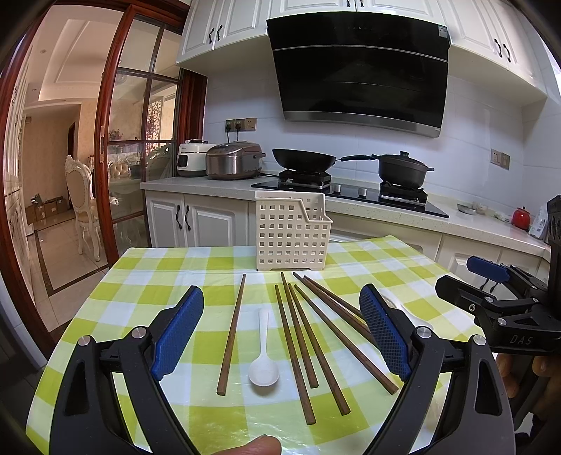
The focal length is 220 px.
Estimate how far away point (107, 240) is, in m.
1.01
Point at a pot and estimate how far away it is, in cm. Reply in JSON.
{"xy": [400, 169], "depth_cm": 75.6}
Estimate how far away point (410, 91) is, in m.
0.75
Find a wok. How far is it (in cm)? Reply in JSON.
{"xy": [297, 160], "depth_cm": 89.9}
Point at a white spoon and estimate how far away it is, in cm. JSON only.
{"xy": [263, 370], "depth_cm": 19.6}
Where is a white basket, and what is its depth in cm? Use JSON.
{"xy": [293, 229], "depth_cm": 39.8}
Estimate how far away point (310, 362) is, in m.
0.22
